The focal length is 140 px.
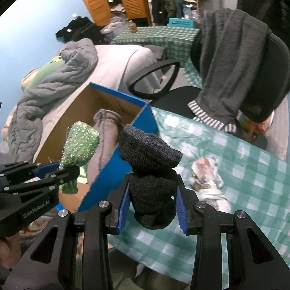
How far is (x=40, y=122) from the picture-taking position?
37.36 inches

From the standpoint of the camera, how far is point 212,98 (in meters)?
0.550

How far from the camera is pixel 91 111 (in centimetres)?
41.7

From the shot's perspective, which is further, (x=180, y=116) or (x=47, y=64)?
(x=47, y=64)

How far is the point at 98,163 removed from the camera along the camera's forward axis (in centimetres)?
28.8

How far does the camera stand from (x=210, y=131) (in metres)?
0.319

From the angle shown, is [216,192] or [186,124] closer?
[216,192]

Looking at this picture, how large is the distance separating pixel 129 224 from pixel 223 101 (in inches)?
22.69

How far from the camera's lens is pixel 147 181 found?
91 millimetres

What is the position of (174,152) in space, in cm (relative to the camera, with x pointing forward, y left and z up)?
(8.9, -1.9, -0.5)

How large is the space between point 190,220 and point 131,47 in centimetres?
134.3

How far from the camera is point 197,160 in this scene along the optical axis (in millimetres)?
283

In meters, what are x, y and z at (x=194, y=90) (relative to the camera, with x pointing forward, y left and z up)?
(0.644, -0.252, 0.282)

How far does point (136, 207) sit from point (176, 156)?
0.051 metres

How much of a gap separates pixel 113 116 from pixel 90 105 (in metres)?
0.117

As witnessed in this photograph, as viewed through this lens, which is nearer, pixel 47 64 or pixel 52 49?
pixel 47 64

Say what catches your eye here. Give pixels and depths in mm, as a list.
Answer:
- green checked tablecloth (258, 178): 241 mm
- box (144, 125): 293 mm
- rolled black sock (150, 165): 90 mm

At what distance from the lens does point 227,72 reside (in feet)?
1.350
